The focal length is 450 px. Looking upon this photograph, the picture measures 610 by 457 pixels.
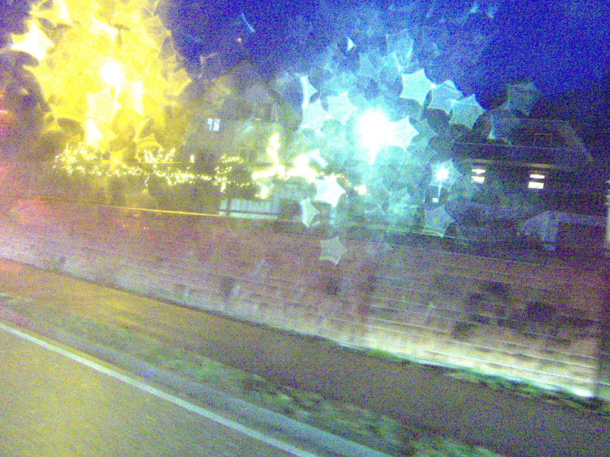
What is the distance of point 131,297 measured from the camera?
8.89 metres

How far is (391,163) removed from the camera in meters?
7.04

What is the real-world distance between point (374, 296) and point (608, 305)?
10.3ft

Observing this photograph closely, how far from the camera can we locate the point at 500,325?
6473 millimetres

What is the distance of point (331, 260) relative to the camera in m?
7.13

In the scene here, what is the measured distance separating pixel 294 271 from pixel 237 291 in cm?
120

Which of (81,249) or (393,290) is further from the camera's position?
(81,249)

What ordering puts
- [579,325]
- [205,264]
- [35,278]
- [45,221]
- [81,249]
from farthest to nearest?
[45,221] > [81,249] > [35,278] > [205,264] > [579,325]

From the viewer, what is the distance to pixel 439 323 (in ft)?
21.6

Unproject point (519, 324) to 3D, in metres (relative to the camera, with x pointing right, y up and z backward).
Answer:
(3.00, -1.30, -6.47)

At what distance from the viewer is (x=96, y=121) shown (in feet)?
128

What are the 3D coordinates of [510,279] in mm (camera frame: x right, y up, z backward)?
(2912, -706, -6563)

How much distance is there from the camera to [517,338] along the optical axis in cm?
645

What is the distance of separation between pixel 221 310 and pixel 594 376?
5.71 m

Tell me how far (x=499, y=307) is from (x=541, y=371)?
0.98m

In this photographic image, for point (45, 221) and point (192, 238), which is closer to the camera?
point (192, 238)

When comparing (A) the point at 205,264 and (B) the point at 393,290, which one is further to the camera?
(A) the point at 205,264

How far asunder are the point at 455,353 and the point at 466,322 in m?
0.46

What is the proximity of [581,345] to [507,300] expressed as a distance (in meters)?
1.08

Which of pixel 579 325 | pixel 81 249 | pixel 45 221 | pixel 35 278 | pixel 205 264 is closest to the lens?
pixel 579 325

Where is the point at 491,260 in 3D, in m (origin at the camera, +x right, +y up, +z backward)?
(2.67, -0.45, -6.63)

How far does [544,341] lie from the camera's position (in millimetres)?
6404

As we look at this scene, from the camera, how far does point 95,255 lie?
9811 mm
